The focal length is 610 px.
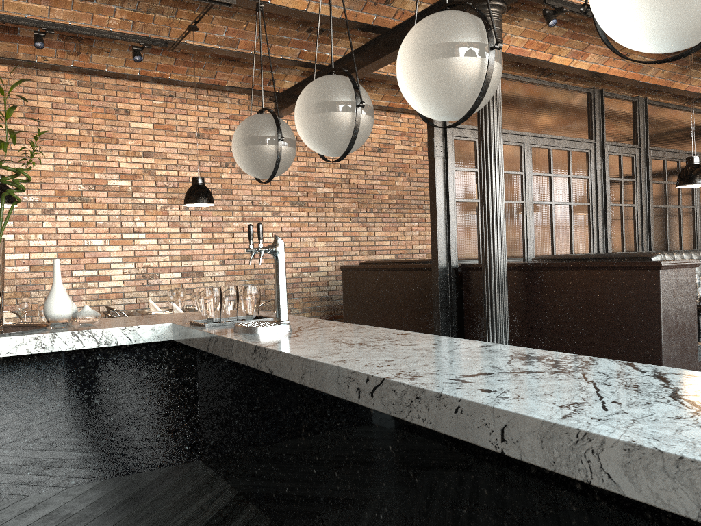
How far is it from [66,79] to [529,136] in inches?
209

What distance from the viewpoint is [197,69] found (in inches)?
290

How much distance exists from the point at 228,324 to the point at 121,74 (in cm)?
498

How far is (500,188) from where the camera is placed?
493cm

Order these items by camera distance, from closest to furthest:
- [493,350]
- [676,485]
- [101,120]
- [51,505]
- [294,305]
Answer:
[676,485] < [493,350] < [51,505] < [101,120] < [294,305]

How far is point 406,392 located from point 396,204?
8.07m

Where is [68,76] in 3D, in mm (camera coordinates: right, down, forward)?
(-3304, -2183, 7104)

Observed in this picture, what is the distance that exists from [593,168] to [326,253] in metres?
3.81

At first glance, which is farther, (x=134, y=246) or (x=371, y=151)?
(x=371, y=151)

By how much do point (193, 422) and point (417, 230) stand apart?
257 inches

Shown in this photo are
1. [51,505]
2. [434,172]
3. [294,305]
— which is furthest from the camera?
[294,305]

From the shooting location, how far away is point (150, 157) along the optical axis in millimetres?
7599

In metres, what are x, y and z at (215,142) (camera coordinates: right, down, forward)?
(-1.79, -1.60, 8.03)

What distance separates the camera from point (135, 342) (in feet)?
11.3

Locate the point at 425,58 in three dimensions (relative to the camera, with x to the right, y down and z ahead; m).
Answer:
(0.22, -0.61, 1.82)

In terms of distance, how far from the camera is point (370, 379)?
5.83ft

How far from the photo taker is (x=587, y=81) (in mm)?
8790

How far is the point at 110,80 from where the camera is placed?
735cm

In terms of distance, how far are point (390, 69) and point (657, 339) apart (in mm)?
4712

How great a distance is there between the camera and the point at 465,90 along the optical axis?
183cm

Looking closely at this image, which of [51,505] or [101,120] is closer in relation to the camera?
[51,505]

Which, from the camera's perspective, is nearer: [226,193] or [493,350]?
[493,350]

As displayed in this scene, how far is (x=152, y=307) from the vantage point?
20.5 feet
